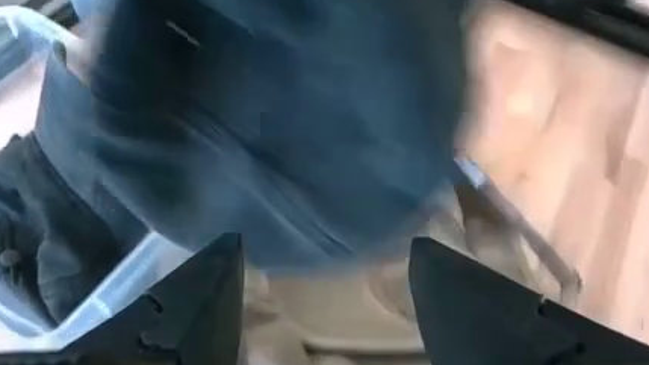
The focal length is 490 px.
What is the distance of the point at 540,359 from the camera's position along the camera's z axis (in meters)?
0.064

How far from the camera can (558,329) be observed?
0.069 m

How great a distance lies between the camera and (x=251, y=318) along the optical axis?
1.222ft

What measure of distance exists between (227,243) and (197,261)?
0.011 meters

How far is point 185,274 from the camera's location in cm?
8.1

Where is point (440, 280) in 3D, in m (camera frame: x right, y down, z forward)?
(0.021, 0.018, 0.092)

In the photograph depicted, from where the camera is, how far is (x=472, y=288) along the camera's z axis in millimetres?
82

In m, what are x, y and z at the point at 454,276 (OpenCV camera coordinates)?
(0.022, 0.016, 0.087)

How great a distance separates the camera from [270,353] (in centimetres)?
35.7

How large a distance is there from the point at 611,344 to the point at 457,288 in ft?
0.080

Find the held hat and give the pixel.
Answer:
(271, 76)

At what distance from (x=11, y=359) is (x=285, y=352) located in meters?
0.347

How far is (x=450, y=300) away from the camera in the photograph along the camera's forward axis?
0.088 m

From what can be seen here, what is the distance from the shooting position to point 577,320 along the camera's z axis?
72mm
